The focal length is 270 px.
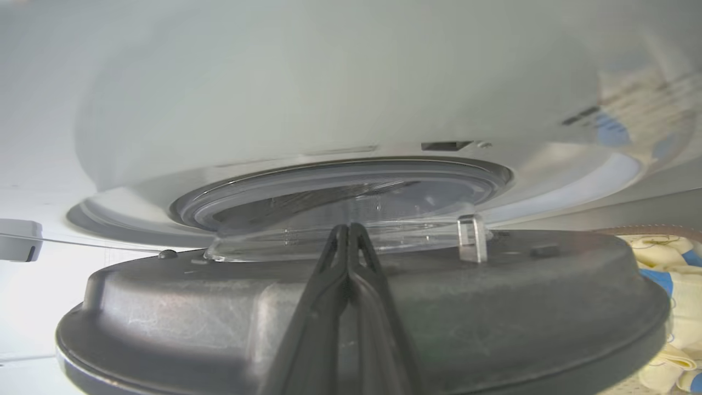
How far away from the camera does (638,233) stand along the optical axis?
30.9 centimetres
